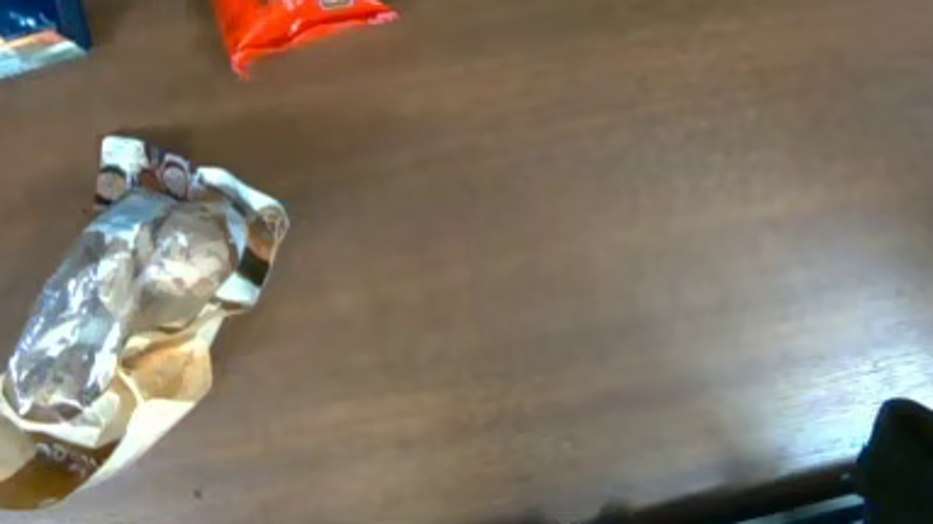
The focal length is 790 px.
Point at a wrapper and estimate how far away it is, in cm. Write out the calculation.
Location: (161, 271)
Opposite edges: (28, 509), (208, 168)
Span in the image = sqrt((208 - 28)^2 + (509 - 168)^2) = 386 px
Real span ≈ 18.2 cm
Distance from the camera = focal length * real span / span in the image = 790 * 18.2 / 386 = 37.2 cm
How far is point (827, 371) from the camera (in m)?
0.440
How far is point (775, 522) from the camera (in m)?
0.421
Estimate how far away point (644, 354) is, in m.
0.432
